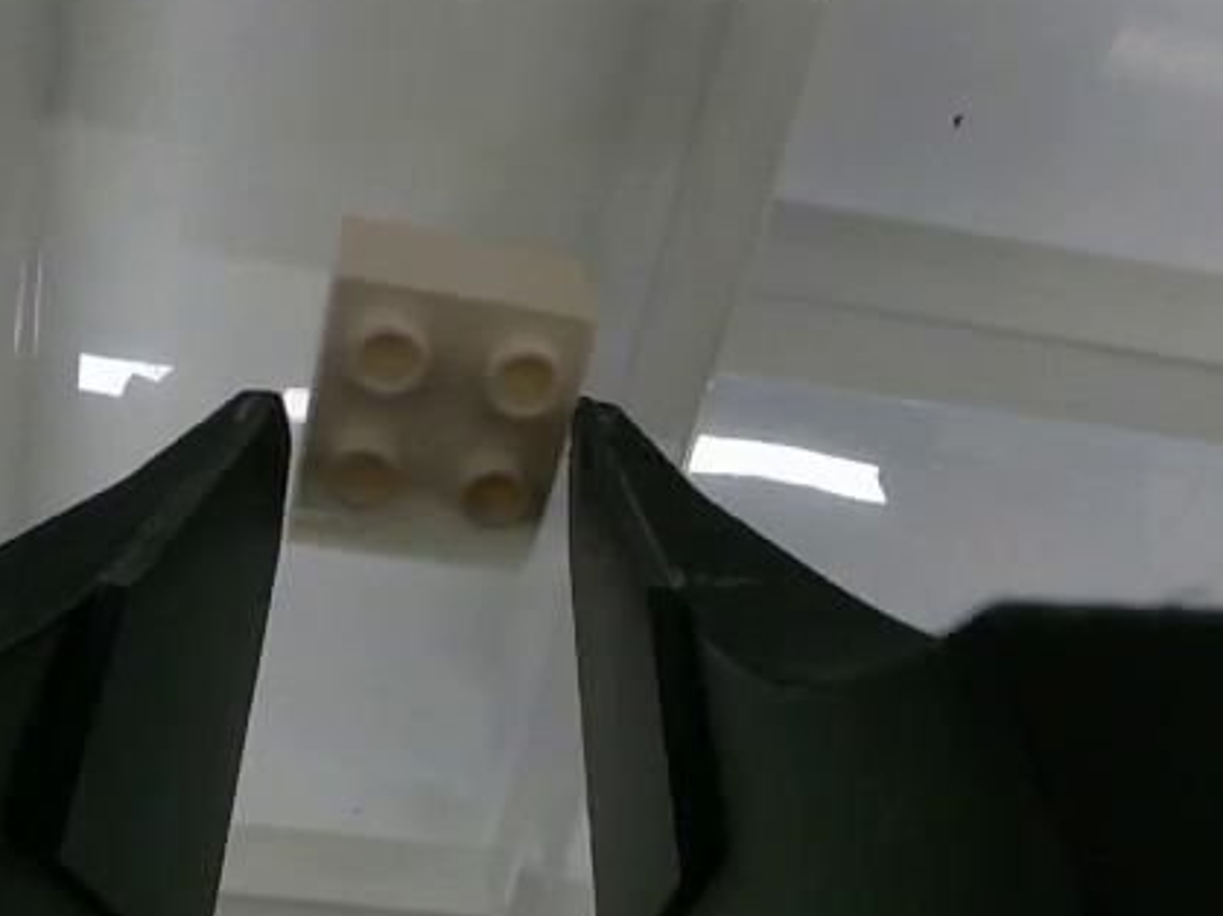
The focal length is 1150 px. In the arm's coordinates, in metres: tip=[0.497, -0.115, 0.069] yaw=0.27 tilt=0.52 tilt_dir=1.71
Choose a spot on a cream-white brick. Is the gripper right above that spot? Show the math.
Cream-white brick: pixel (445, 386)
Spot straight below the gripper: (411, 421)
Gap right in the image ≈ 0.004 m
Gap up in the image ≈ 0.010 m
Image right, in the arm's axes = (cos(yaw), sin(yaw)) = (cos(0.27), sin(0.27)) = (0.964, 0.267)
Image up, in the arm's axes = (-sin(yaw), cos(yaw)) = (-0.267, 0.964)
Move = gap right × image right + gap up × image up = 0.004 × (0.964, 0.267) + 0.010 × (-0.267, 0.964) = (0.001, 0.011) m
Target = tip + move = (0.497, -0.115) + (0.001, 0.011) = (0.498, -0.104) m
Length of the move = √(0.001² + 0.011²) = 0.011 m
Lined up (within 0.02 m)? 0.011 < 0.02, so yes
